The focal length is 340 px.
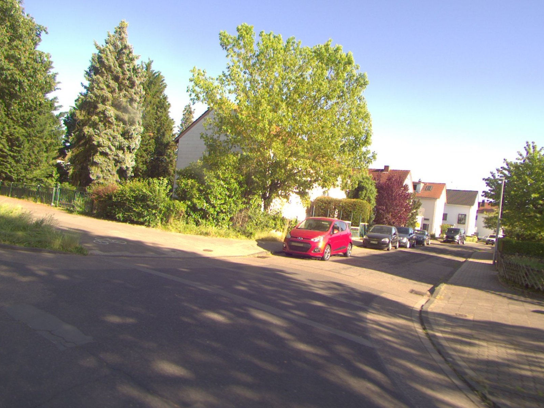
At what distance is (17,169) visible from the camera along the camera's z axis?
23.0 m

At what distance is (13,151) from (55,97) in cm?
486

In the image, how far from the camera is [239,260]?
33.2 ft

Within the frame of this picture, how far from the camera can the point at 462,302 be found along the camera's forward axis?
775cm

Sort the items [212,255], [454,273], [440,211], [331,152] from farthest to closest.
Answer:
[440,211] > [331,152] > [454,273] > [212,255]

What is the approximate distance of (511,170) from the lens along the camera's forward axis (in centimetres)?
2413

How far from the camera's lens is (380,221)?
32369 millimetres

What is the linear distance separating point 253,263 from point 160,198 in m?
6.00

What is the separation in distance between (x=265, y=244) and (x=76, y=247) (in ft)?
23.9

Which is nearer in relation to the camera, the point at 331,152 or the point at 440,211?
the point at 331,152

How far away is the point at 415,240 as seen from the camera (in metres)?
25.9

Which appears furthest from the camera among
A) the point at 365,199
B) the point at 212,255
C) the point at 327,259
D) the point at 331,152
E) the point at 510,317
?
the point at 365,199

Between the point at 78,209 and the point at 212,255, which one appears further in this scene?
the point at 78,209

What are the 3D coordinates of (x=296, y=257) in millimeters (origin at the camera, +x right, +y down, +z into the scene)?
(912, 1905, 12346)

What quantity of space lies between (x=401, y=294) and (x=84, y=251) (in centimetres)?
772

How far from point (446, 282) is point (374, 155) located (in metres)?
6.93

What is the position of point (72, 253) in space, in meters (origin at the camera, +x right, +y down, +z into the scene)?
(-4.68, 1.12, 7.94)

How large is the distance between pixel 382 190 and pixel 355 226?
870 cm

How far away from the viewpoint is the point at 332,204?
88.6ft

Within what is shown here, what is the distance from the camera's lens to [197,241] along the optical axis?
40.3ft

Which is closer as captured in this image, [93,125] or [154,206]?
[154,206]

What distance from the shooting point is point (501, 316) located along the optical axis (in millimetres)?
6656

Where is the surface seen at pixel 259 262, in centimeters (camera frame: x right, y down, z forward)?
(-35, 168, 993)
